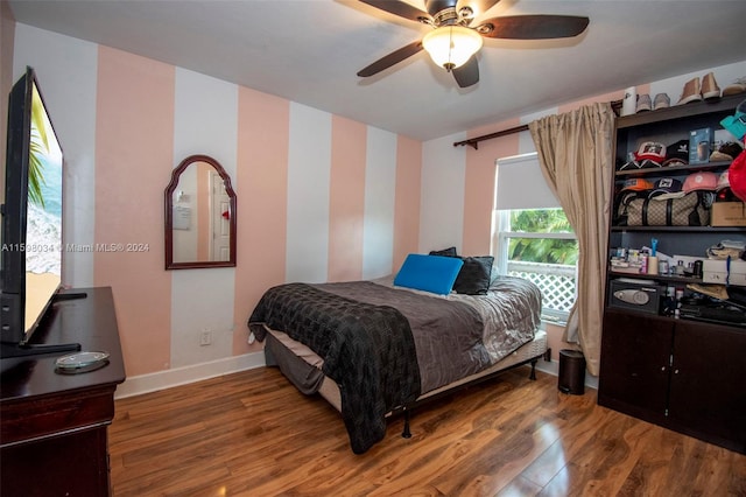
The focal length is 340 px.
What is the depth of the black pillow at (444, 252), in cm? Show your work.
Opposite edges: (428, 253), (457, 253)
Real size ~ 31.6 cm
Size in pixels = 457 - 428 = 29 px
Distance = focal length * real size / size in pixels = 340 * 31.6 / 29 = 370.5 cm
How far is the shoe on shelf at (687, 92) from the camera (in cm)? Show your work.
Opposite edges: (699, 78), (677, 104)
Real size ~ 22.1 cm
Size in pixels = sqrt((699 - 677)**2 + (104 - 78)**2) = 34 px
Distance = focal length * real size / size in pixels = 340 * 22.1 / 34 = 221.0 cm
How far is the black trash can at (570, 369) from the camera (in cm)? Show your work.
Opposite edges: (572, 349), (570, 394)
Real size ~ 35.8 cm
Size in pixels = sqrt((572 - 570)**2 + (394 - 349)**2) = 45 px
Distance = focal length * real size / size in pixels = 340 * 35.8 / 45 = 270.5 cm
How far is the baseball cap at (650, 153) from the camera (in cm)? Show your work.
Opposite edges: (634, 152), (666, 152)
Real size ~ 22.3 cm
Size in pixels = 666 - 634 = 32 px
Distance = focal length * real size / size in pixels = 340 * 22.3 / 32 = 236.9 cm
